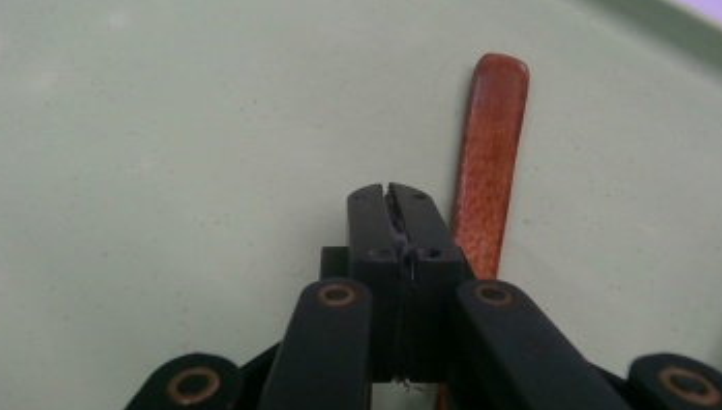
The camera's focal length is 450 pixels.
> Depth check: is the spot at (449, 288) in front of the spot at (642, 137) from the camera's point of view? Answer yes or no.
Yes.
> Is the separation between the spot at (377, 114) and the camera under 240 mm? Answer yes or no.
Yes.
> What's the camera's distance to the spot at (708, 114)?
Approx. 135 mm.
